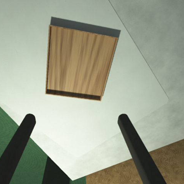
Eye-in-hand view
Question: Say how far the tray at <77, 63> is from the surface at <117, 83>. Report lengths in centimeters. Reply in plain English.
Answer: Around 10.8 cm.

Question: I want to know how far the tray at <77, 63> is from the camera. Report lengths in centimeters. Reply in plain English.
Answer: It's roughly 28.8 cm from the lens.

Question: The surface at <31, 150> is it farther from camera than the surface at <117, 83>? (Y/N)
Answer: Y

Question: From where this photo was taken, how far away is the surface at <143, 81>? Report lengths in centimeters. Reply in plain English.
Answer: Maybe 33.2 cm.

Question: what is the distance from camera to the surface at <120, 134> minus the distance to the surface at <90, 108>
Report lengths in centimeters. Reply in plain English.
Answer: The gap is 5.3 cm.

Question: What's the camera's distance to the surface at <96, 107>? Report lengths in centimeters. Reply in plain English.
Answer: I'd say 34.9 cm.

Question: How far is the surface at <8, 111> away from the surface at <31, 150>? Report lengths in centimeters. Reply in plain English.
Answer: I get 138.0 cm.

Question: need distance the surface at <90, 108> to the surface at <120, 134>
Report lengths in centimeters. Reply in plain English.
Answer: Around 13.4 cm, point to point.

